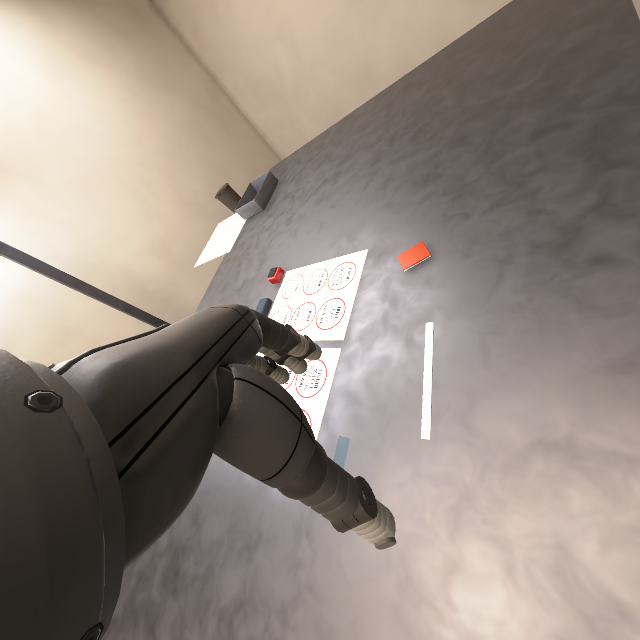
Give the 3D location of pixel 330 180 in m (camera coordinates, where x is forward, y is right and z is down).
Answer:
(1.066, 0.041, -0.539)

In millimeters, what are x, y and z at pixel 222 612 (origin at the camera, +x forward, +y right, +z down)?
(480, -170, 509)

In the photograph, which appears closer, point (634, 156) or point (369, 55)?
point (634, 156)

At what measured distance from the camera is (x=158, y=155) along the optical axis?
1.909 metres

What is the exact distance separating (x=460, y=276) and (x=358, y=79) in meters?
2.228

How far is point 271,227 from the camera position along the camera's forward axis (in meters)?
1.211

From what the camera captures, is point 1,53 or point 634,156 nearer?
point 634,156

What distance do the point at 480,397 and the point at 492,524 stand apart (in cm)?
15.0

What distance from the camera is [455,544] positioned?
335mm

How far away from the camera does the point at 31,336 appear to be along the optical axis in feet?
4.607

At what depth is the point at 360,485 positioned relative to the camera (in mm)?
102

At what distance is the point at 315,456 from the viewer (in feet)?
0.287

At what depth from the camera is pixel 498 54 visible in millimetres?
776

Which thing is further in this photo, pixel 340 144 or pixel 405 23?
pixel 405 23

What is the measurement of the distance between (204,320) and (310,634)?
20.75 inches

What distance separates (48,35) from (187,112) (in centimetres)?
74.9

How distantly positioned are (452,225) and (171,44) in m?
2.699

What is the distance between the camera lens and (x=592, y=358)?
339 mm

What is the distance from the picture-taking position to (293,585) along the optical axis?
1.406ft

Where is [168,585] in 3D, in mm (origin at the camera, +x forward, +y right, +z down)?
(586, -322, 564)

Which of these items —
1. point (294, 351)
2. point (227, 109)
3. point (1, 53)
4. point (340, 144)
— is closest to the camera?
point (294, 351)

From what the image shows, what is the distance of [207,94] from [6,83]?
1.229 m

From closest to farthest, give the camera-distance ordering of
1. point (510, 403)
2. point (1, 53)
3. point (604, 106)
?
point (510, 403) → point (604, 106) → point (1, 53)
